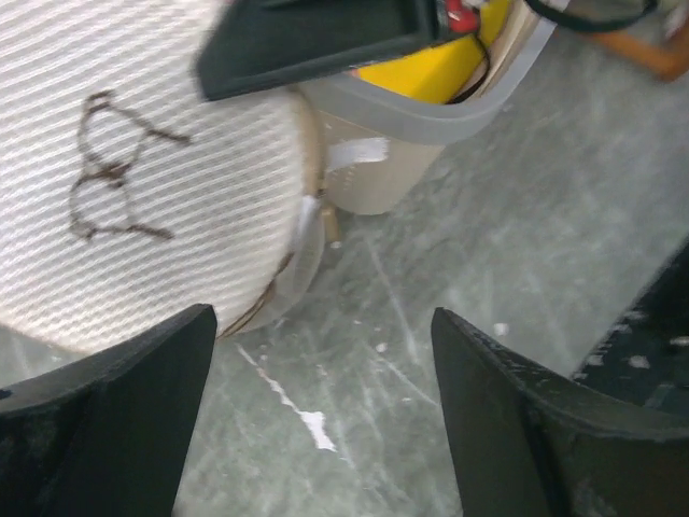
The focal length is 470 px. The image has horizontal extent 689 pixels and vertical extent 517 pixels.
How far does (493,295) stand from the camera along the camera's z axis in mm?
411

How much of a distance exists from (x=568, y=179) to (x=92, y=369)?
45.8 cm

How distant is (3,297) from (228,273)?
0.087 metres

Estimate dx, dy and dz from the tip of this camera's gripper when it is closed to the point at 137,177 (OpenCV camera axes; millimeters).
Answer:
(-70, -49, 22)

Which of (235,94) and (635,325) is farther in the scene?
(635,325)

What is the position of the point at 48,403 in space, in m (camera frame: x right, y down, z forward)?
(-0.046, 0.022, 0.071)

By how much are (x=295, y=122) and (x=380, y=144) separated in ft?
0.137

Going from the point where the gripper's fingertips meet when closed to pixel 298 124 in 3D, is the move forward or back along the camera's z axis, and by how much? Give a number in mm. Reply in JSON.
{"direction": "forward", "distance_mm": 23}

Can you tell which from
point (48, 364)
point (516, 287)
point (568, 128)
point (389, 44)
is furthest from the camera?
point (568, 128)

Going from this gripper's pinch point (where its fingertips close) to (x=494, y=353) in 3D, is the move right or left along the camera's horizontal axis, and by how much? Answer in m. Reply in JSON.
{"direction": "right", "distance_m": 0.040}

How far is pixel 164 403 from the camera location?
101mm

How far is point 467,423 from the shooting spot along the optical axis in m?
0.099

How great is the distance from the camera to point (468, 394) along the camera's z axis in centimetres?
9.9

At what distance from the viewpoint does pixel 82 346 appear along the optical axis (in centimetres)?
18.7

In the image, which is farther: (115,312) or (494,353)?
(115,312)

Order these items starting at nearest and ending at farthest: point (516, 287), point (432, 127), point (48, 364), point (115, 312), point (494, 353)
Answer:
1. point (494, 353)
2. point (115, 312)
3. point (432, 127)
4. point (48, 364)
5. point (516, 287)

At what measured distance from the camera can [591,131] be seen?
1.527ft

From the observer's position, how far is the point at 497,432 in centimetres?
8.1

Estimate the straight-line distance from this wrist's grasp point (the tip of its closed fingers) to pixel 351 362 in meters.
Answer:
0.243

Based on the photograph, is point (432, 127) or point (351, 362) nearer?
point (432, 127)

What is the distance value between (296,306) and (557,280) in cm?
23.7

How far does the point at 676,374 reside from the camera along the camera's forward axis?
0.411m

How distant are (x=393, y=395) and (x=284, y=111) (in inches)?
10.83

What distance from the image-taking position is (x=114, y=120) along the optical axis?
165 millimetres

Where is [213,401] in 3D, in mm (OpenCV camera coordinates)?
(-103, 112, 363)

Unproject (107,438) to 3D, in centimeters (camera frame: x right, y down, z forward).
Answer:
(-4.0, 3.0, 7.7)

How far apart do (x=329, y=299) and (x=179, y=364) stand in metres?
0.283
